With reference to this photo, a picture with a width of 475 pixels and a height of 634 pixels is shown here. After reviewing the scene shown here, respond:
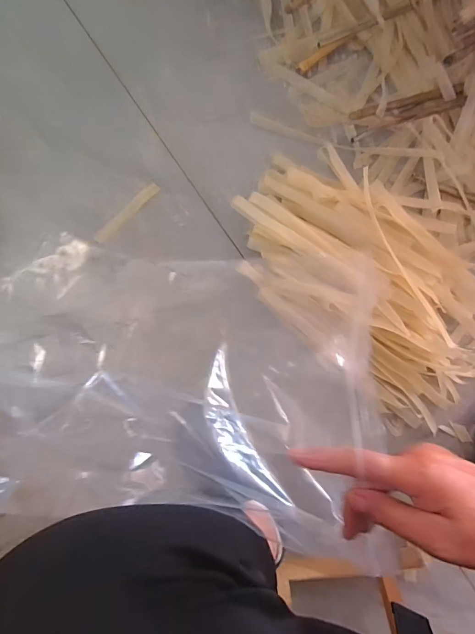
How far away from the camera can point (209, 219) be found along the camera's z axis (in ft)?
1.977

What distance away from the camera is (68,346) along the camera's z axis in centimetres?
48.6

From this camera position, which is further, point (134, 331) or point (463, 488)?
point (134, 331)

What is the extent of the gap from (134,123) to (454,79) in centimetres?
56.6

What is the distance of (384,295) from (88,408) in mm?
432

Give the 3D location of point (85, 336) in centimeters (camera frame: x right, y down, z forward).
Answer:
(-20.7, 2.7, 50.1)

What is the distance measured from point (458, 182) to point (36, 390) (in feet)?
2.352

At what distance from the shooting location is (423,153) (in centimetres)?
62.0

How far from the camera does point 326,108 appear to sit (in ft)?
2.114

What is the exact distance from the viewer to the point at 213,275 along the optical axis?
566 mm

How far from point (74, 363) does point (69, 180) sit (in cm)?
29.2

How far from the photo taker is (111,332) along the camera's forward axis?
1.679 feet

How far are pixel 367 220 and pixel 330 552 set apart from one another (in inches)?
19.71

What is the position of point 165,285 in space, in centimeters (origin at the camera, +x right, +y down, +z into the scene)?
(-10.8, -4.8, 54.7)

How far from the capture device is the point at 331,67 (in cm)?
65.0

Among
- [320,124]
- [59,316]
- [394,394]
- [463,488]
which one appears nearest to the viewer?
[463,488]

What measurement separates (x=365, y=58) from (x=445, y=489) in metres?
0.721

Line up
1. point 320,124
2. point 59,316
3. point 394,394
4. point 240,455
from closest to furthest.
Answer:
1. point 240,455
2. point 59,316
3. point 394,394
4. point 320,124

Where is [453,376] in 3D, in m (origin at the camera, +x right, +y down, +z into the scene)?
(0.344, 0.095, 0.583)

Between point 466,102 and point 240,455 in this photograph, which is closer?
point 240,455

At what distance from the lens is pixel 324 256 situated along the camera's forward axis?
559 mm

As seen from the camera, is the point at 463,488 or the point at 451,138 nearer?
the point at 463,488

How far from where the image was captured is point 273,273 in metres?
0.568
